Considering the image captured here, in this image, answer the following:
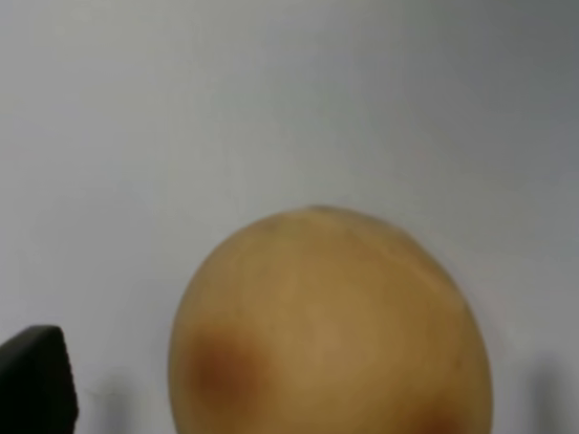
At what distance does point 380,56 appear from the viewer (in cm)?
15.7

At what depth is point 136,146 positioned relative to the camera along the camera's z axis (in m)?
0.165

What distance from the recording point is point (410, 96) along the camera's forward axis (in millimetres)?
155

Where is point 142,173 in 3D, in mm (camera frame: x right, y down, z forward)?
(-38, -11, 164)

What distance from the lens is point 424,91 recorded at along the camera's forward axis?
0.506 ft

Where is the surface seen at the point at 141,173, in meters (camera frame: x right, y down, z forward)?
(-0.038, -0.011, 0.164)

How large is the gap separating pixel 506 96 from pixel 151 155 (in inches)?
3.51

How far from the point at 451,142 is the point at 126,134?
82 mm

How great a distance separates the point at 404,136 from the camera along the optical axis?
6.11 inches

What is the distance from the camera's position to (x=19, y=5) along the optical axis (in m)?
0.166

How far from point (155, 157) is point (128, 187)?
0.034ft

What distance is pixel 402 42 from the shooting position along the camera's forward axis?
0.156 m

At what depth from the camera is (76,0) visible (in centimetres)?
16.4

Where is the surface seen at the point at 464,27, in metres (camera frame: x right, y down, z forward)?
(0.042, -0.046, 0.156)

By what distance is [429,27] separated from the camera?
6.14 inches
